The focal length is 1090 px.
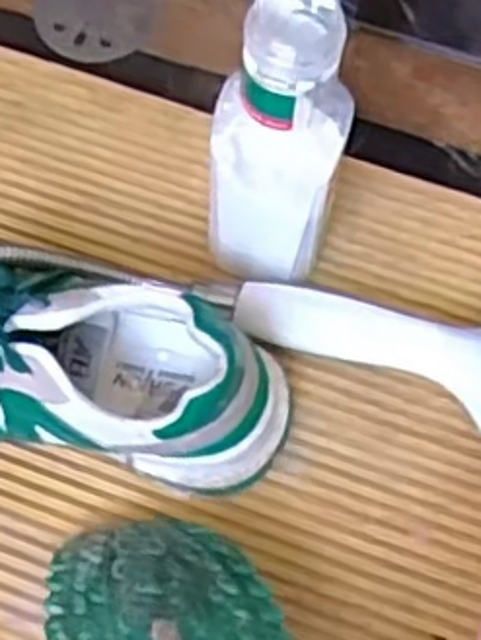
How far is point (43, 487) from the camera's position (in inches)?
21.75

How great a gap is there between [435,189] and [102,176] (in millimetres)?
191

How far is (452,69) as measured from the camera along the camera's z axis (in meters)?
0.673

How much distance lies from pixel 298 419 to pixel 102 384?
10.6cm

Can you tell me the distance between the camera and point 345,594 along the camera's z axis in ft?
1.774

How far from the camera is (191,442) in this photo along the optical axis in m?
0.496

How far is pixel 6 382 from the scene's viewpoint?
0.484 meters

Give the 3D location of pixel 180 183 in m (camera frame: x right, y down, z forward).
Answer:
(-0.035, -0.078, 0.619)

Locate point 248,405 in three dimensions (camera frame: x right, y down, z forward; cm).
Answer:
(0.3, 3.9, 50.1)

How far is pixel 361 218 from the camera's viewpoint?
2.029ft

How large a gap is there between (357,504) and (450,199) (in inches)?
7.31

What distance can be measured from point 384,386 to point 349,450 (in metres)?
0.040

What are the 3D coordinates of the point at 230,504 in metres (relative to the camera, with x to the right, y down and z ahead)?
(-0.005, 0.093, 0.552)

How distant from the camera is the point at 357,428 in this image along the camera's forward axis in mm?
573

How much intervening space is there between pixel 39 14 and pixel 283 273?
24.6cm

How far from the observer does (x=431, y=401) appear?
58.0cm

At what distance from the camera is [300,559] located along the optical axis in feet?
1.791
